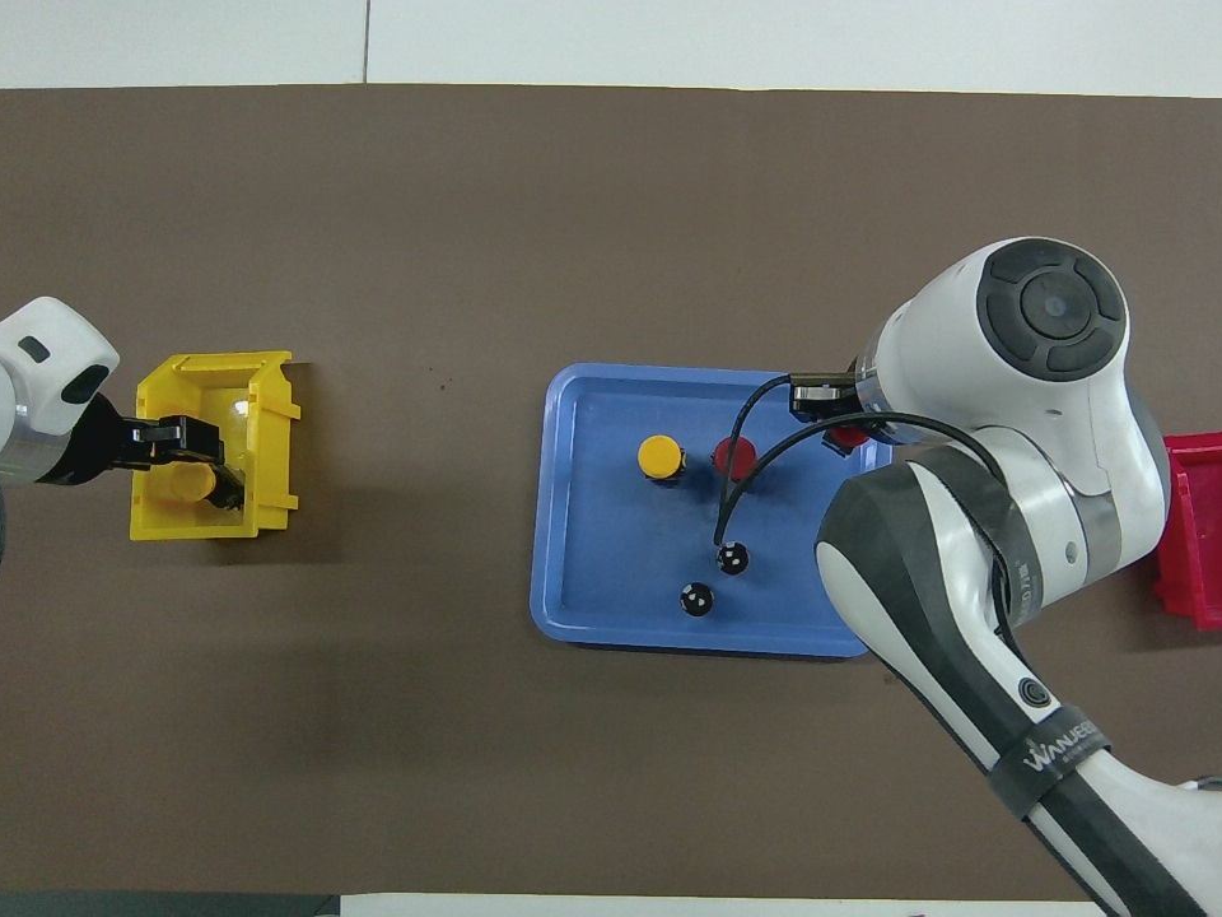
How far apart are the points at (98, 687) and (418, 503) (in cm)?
34.8
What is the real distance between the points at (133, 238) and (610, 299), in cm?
48.9
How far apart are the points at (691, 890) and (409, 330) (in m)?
0.606
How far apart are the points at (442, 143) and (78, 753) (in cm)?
68.2
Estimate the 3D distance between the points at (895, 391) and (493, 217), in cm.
55.3
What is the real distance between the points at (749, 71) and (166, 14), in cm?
61.7
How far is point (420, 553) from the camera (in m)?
0.847
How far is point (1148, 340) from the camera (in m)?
0.876
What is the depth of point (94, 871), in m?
0.811
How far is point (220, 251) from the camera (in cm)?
88.2
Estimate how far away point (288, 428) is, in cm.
84.2
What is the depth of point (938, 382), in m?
0.438
